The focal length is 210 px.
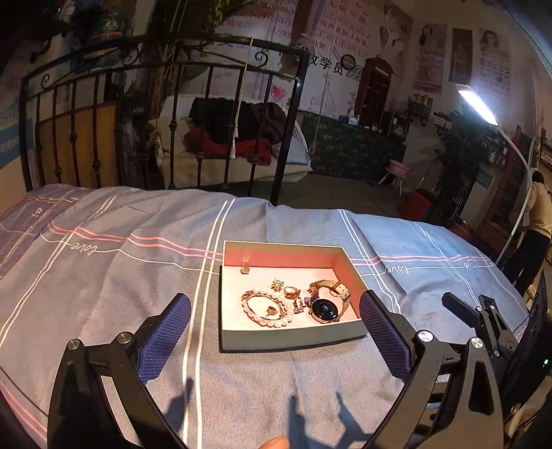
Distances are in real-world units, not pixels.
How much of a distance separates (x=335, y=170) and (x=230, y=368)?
269.5 centimetres

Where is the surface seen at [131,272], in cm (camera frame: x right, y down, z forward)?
(-21.0, 5.8, 25.5)

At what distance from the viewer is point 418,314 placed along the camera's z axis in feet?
0.96

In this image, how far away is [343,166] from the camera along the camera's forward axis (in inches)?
101.54

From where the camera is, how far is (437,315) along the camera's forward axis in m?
0.29

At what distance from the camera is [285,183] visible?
6.813 ft

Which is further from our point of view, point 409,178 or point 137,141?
point 409,178

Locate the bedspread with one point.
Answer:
(83, 249)

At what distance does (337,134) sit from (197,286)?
255.9 centimetres

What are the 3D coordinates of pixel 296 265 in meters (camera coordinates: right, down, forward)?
(0.036, 0.056, 0.357)

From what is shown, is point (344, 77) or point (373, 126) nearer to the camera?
point (344, 77)

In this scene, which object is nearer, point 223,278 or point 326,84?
point 223,278

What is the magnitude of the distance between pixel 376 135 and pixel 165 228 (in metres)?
3.01

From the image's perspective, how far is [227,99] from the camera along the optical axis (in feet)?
4.51

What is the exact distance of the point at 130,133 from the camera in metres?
1.59

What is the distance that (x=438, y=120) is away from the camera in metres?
2.02

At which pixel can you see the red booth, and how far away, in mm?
[374,93], 2411 mm

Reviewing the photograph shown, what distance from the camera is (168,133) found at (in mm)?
1210

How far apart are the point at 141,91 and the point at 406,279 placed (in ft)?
7.92
